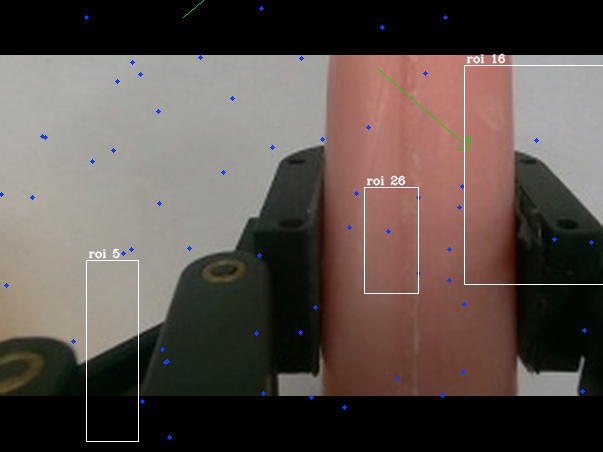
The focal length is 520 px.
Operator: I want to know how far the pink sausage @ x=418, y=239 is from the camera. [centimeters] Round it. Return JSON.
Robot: {"answer_cm": 8}
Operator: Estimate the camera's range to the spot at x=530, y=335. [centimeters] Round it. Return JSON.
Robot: {"answer_cm": 8}
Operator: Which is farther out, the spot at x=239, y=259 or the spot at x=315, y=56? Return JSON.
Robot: {"answer": "spot at x=315, y=56"}
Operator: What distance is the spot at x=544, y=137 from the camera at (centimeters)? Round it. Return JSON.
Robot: {"answer_cm": 19}
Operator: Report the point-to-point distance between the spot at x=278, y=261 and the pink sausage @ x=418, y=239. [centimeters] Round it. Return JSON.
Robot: {"answer_cm": 2}
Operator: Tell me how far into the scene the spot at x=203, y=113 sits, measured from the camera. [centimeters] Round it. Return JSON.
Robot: {"answer_cm": 20}
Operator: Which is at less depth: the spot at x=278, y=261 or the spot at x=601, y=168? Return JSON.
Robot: {"answer": "spot at x=278, y=261"}
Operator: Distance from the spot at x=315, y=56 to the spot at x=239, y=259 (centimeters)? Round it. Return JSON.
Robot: {"answer_cm": 14}
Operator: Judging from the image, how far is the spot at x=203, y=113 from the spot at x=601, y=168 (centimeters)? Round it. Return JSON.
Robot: {"answer_cm": 15}
